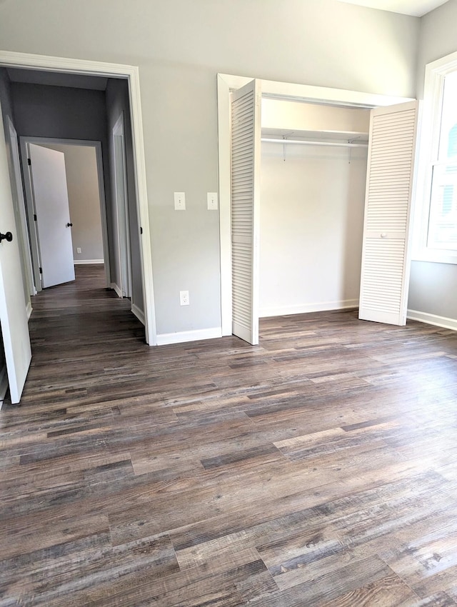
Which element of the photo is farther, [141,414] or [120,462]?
[141,414]

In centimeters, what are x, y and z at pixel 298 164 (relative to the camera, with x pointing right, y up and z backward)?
(74, 148, -417)

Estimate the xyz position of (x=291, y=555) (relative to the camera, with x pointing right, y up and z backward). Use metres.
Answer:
(0.20, -0.80, -1.24)

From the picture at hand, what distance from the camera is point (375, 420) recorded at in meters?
2.07

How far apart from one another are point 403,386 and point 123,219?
3.89m

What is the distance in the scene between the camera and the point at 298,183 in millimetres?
4203

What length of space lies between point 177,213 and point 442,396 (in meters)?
2.31

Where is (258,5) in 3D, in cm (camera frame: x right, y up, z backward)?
(24, 238, -313)

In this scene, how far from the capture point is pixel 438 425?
6.59ft

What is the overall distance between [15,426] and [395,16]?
15.0 ft

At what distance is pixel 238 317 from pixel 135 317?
1378 millimetres

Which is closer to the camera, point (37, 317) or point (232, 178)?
point (232, 178)

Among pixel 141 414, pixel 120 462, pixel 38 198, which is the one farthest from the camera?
pixel 38 198

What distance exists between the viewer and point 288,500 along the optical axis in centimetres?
149

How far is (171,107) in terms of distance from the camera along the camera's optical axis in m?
3.05

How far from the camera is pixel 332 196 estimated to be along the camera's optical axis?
4.37 meters

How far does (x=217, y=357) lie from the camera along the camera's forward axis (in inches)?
120

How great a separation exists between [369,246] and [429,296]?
2.62ft

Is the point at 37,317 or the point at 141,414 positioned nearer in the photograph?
the point at 141,414

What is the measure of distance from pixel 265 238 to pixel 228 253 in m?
0.89

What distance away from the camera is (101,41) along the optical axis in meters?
2.78

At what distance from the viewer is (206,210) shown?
330 cm

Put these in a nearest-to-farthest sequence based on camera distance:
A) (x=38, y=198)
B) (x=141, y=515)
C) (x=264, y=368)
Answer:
(x=141, y=515), (x=264, y=368), (x=38, y=198)
